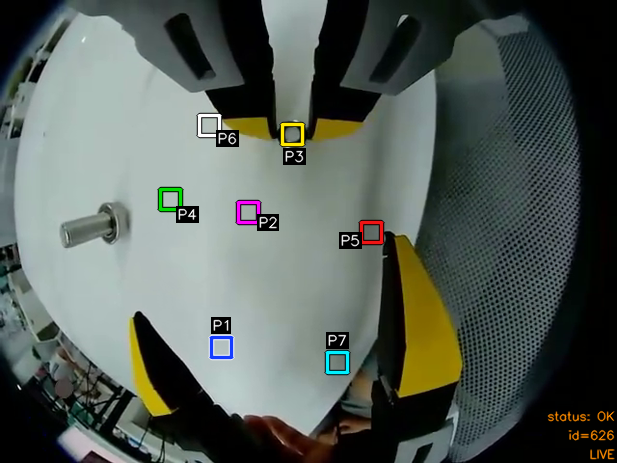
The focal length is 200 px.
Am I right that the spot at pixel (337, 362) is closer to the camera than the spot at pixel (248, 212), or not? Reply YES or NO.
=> NO
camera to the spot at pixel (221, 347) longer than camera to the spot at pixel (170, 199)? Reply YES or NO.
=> YES
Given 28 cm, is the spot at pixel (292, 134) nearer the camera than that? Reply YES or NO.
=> YES
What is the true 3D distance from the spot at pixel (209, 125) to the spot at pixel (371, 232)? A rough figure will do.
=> A string stretched from the spot at pixel (209, 125) to the spot at pixel (371, 232) would measure 13 cm.
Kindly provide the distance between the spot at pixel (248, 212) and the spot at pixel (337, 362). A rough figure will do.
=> The actual distance between the spot at pixel (248, 212) and the spot at pixel (337, 362) is close to 15 cm.
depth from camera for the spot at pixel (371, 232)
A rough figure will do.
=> From the look of it, the spot at pixel (371, 232) is 13 cm from the camera.
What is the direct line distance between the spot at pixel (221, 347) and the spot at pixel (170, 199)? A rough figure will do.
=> As the crow flies, the spot at pixel (221, 347) to the spot at pixel (170, 199) is 13 cm.
